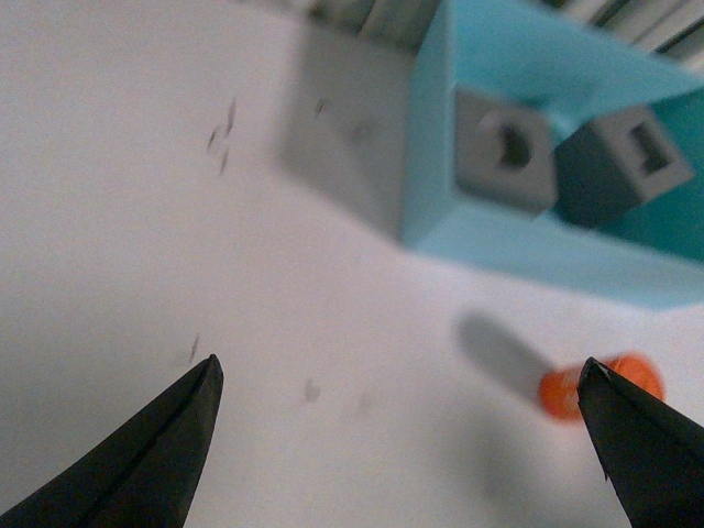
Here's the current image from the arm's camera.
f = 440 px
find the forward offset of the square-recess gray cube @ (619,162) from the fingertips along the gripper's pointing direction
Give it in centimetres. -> About 31.6 cm.
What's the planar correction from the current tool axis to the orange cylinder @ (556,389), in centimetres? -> 16.5 cm to the right, 20.4 cm down.
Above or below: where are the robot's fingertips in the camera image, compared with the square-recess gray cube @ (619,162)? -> Below.
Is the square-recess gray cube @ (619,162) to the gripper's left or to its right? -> Right.
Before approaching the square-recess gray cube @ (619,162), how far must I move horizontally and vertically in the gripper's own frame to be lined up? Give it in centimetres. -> 23.7 cm to the right, 4.4 cm down.
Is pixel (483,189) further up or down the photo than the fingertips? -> Up.
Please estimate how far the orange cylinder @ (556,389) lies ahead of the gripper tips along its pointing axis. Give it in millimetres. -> About 193 mm.
